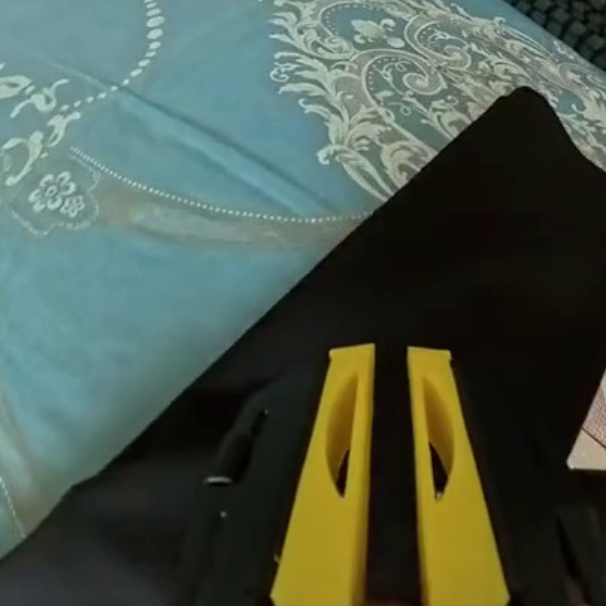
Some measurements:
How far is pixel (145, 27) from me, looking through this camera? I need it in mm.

Looks like 577 millimetres.

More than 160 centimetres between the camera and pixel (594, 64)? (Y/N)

N

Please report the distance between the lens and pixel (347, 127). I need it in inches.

Close to 20.4 inches.

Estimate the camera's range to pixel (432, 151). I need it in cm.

Looks like 51.3 centimetres.

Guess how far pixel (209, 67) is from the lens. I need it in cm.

Roughly 54.5 centimetres from the viewpoint.

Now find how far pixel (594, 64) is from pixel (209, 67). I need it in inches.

Around 29.6 inches.

